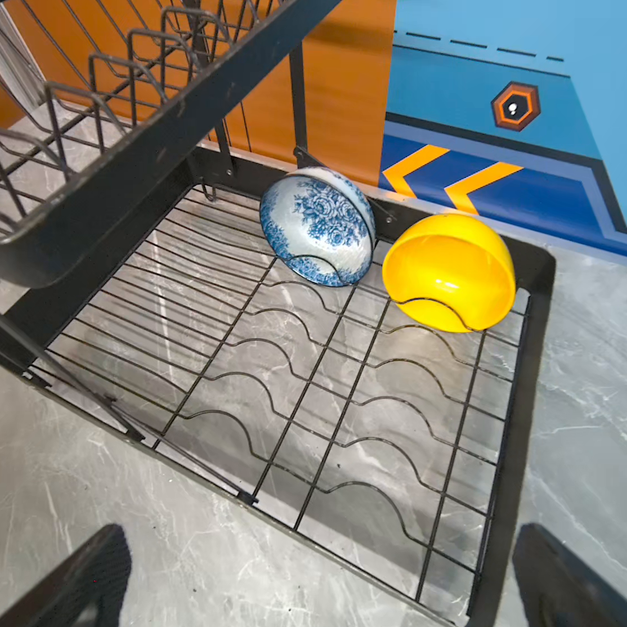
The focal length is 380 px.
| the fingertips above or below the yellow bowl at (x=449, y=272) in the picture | below |
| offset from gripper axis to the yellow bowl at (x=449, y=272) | 11.8 centimeters to the right and 2.9 centimeters down |
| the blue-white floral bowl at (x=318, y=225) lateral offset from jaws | 0.5 centimeters to the left |
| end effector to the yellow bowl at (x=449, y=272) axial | 27.4 centimeters |
